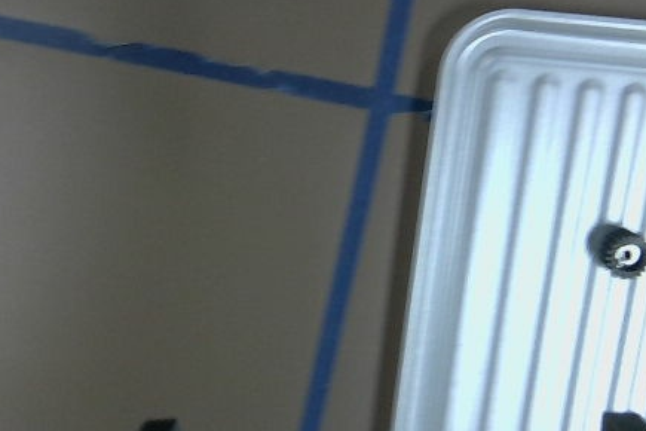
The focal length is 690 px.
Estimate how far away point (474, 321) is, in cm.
32.6
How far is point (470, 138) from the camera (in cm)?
31.1
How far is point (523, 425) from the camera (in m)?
0.34
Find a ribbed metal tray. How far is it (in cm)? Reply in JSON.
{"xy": [578, 122], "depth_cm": 31.0}
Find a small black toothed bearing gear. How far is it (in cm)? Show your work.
Position in the image: (624, 251)
Opposite edges: (605, 233), (643, 271)
Size in pixels = √((643 - 605)² + (271 - 233)²) = 54 px
Physical size ≈ 2.3 cm
Depth = focal length · physical size / size in pixels = 690 · 2.3 / 54 = 29.4 cm
